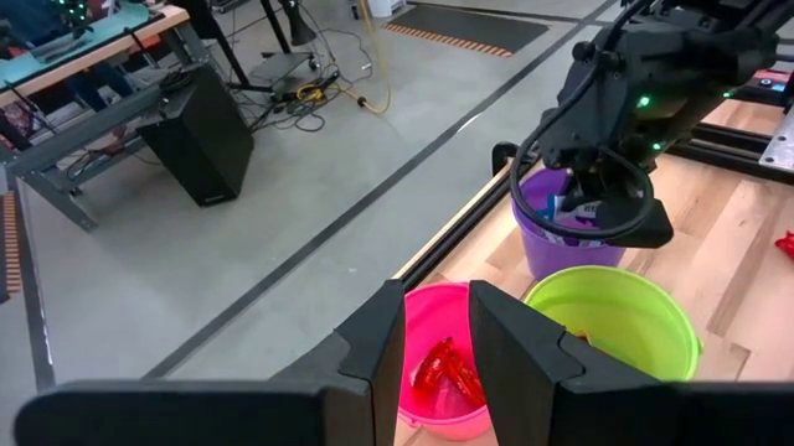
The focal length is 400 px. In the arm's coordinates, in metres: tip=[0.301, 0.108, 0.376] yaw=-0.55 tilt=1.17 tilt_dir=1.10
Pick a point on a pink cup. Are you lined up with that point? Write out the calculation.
Pink cup: at (437, 302)
Spot straight below the gripper: below the picture
Error right in the picture ≈ -0.027 m
Error up in the picture ≈ 0.203 m
Picture right, in the arm's axes = (cos(yaw), sin(yaw)) = (cos(-0.55), sin(-0.55)) = (0.853, -0.523)
Picture up, in the arm's axes = (-sin(yaw), cos(yaw)) = (0.523, 0.853)
Move = error right × picture right + error up × picture up = -0.027 × (0.853, -0.523) + 0.203 × (0.523, 0.853) = (0.083, 0.187) m
Goal = tip + move = (0.301, 0.108) + (0.083, 0.187) = (0.384, 0.295) m
Distance to move = √(0.083² + 0.187²) = 0.205 m
Lined up (within 0.02 m)? 0.205 ≥ 0.02, so no
